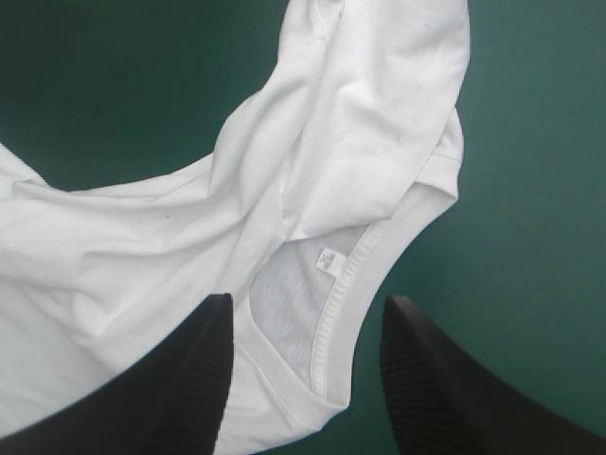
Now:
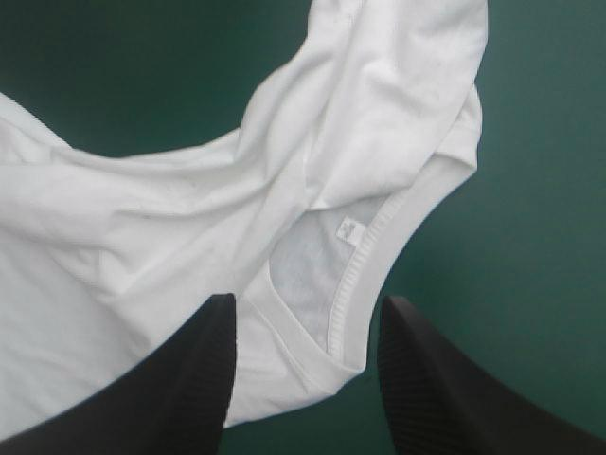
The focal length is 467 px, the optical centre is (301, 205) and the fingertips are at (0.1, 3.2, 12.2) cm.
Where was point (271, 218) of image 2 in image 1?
[248, 252]
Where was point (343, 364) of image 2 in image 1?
[327, 400]
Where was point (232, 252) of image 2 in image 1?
[210, 288]
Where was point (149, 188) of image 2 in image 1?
[120, 224]
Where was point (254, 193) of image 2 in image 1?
[230, 228]
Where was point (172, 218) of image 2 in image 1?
[147, 256]
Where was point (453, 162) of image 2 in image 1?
[433, 191]
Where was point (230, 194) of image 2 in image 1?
[205, 229]
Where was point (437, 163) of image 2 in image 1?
[418, 192]
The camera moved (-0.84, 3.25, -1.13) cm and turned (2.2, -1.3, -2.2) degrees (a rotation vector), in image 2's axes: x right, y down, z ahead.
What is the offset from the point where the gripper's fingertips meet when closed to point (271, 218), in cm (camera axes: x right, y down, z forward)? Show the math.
Same point in image 1: (248, 252)
Lens distortion: small
Corrected for the turn = (248, 252) rotated by (-2.2, 1.3, 2.2) degrees = (256, 268)
Parallax in y = 268 − 218 = 50 px
Pixels from centre = 268 − 205 = 63 px
Depth = (focal length × move down − pixels from centre × move ahead) ÷ parallax = (467 × 3.25 − 63 × (-1.13)) ÷ 50 = (1517.75 − (-71.19)) ÷ 50 = 1588.94 ÷ 50 = 31.8 cm
Right of the camera = (x − centre x) × depth ÷ focal length = (271 − 301) × 31.8 ÷ 467 = -2.0 cm
Down from the camera = (y − centre y) × depth ÷ focal length = (218 − 205) × 31.8 ÷ 467 = 0.9 cm
Offset = (right, down, depth) − fingertips = (-2.0, 0.9, 31.8) − (0.1, 3.2, 12.2) = (-2.1, -2.3, 19.6) cm
Would the fingertips close on that exact spot? no
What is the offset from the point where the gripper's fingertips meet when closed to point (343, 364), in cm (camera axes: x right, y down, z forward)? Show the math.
Same point in image 1: (327, 400)
Lens distortion: small
Corrected for the turn = (327, 400) rotated by (-2.2, 1.3, 2.2) degrees = (330, 423)
Parallax in y = 423 − 364 = 59 px
Pixels from centre = 423 − 205 = 218 px
Depth = (focal length × move down − pixels from centre × move ahead) ÷ parallax = (467 × 3.25 − 218 × (-1.13)) ÷ 59 = (1517.75 − (-246.34)) ÷ 59 = 1764.09 ÷ 59 = 29.9 cm
Right of the camera = (x − centre x) × depth ÷ focal length = (343 − 301) × 29.9 ÷ 467 = 2.7 cm
Down from the camera = (y − centre y) × depth ÷ focal length = (364 − 205) × 29.9 ÷ 467 = 10.2 cm
Offset = (right, down, depth) − fingertips = (2.7, 10.2, 29.9) − (0.1, 3.2, 12.2) = (2.6, 7.0, 17.7) cm
Would the fingertips close on that exact spot? no
